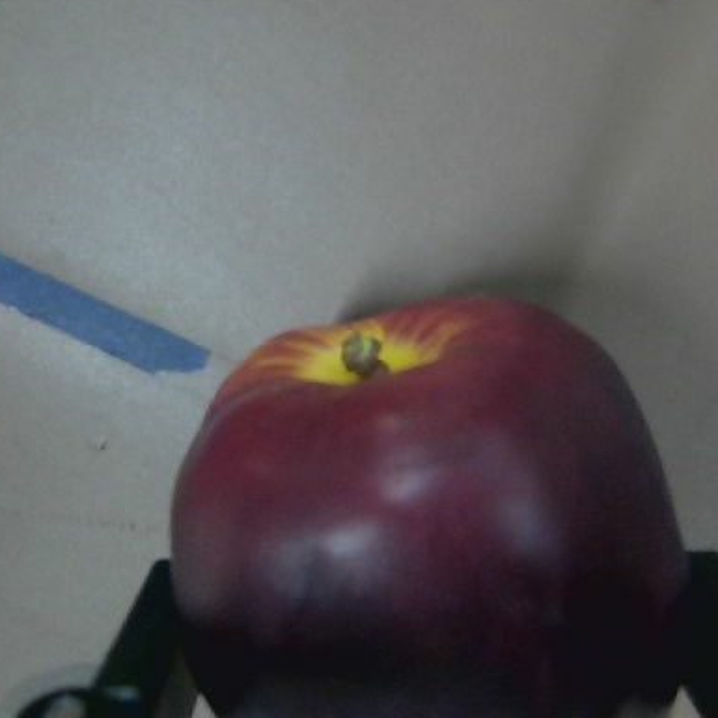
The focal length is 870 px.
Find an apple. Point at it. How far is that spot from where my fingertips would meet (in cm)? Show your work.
Where the fingertips would meet: at (431, 585), depth: about 16.0 cm
Apple: at (424, 513), depth: about 10.6 cm
Ahead = object depth - fingertip depth = 10.6 - 16.0 = -5.4 cm
Right of the fingertips: about -0.5 cm
Down from the fingertips: about -2.8 cm
Straight-line distance = sqrt(ahead^2 + right^2 + down^2) = sqrt((-5.4)^2 + (-0.5)^2 + (-2.8)^2) = 6.1 cm
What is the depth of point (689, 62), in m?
0.150
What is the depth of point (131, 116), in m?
0.166
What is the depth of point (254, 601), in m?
0.111
